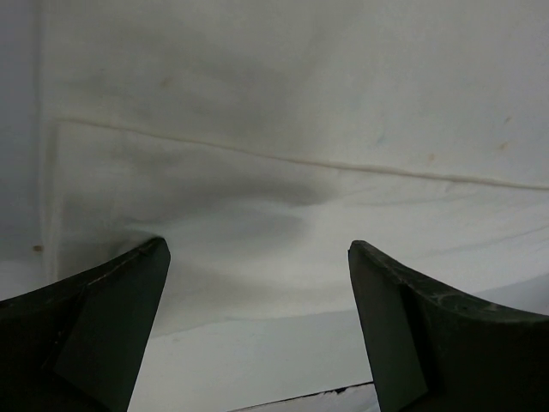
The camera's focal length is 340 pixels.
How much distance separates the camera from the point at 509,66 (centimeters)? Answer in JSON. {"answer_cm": 15.0}
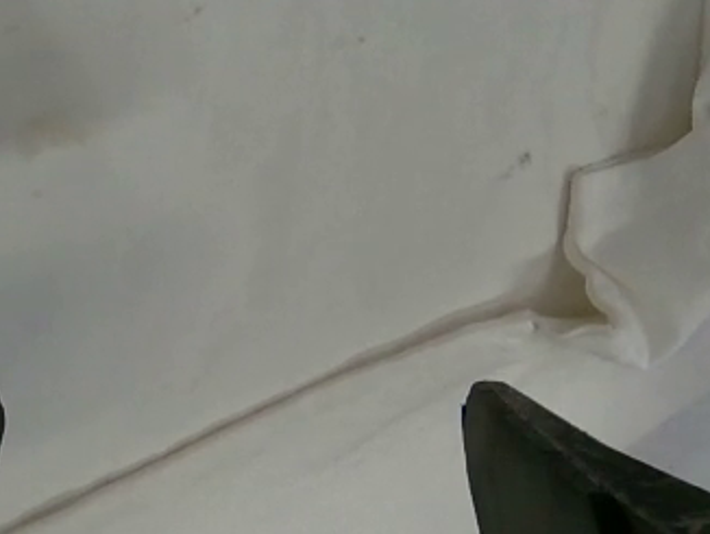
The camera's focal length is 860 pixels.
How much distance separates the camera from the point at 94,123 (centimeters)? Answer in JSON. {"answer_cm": 20.4}
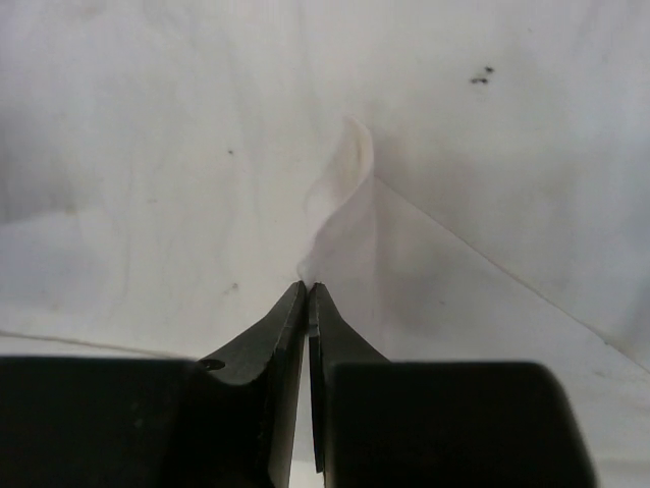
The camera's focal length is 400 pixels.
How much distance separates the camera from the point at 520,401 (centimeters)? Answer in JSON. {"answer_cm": 3.3}
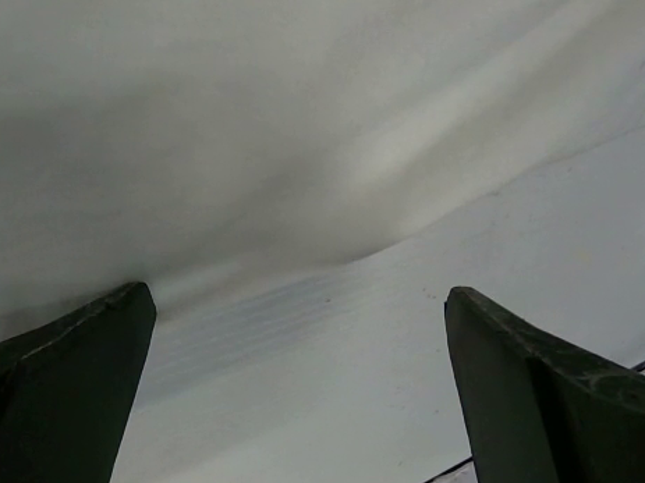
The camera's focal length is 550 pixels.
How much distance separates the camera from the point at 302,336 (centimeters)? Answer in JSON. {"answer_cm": 19.4}
